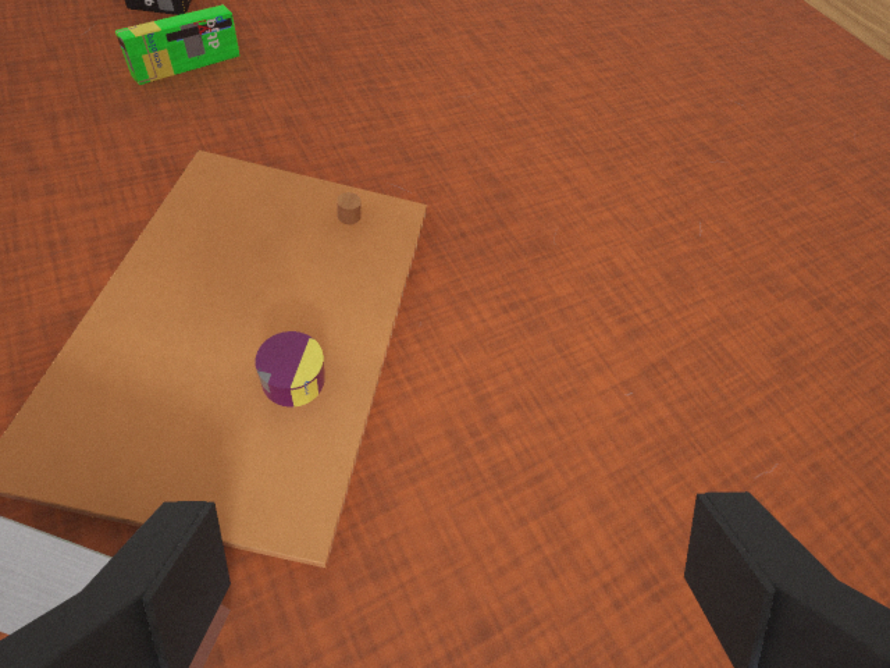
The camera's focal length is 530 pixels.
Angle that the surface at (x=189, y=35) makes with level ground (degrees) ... 90°
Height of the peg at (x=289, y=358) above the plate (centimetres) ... 1.8 cm
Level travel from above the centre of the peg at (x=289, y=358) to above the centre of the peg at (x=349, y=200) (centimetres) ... 10.2 cm
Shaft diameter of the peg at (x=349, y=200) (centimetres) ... 1.3 cm
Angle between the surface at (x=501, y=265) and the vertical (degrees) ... 90°
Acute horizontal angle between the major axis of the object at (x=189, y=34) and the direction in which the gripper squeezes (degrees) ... 41°
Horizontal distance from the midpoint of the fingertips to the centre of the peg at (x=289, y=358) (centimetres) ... 10.1 cm
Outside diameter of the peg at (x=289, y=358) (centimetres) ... 2.7 cm
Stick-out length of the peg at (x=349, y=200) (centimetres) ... 1.1 cm
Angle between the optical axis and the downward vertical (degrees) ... 33°
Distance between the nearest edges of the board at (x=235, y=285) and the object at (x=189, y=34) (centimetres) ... 8.0 cm
